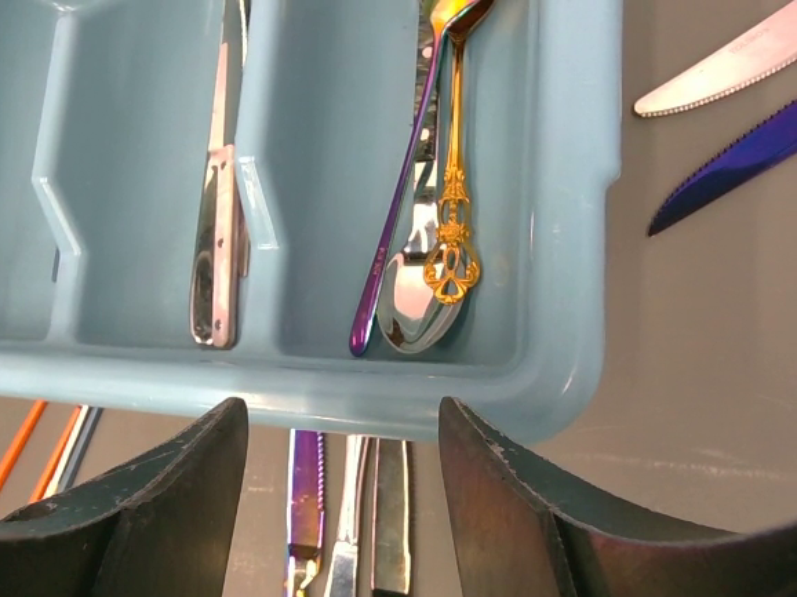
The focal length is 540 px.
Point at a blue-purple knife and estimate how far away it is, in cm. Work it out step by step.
Pixel: (771, 141)
Opposite edges: (715, 157), (736, 187)
Span in pixels = √((736 − 715)² + (187 − 157)²) = 37 px
True span ≈ 1.6 cm
Depth = focal length × true span ÷ span in pixels = 540 × 1.6 ÷ 37 = 23.4 cm
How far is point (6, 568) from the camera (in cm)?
4.6
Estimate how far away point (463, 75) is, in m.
0.266
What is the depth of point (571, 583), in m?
0.062
